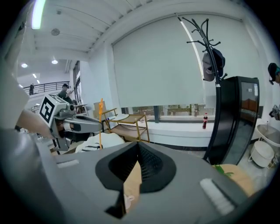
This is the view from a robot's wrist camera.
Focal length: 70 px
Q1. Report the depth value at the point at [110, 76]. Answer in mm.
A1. Maybe 1380 millimeters.

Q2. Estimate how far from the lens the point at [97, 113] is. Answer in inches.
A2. It's roughly 73.2 inches from the lens.

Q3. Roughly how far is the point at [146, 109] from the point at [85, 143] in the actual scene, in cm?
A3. My estimate is 131.5 centimeters.

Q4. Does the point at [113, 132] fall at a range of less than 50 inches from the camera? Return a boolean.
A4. True

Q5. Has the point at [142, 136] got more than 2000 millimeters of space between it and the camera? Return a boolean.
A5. False

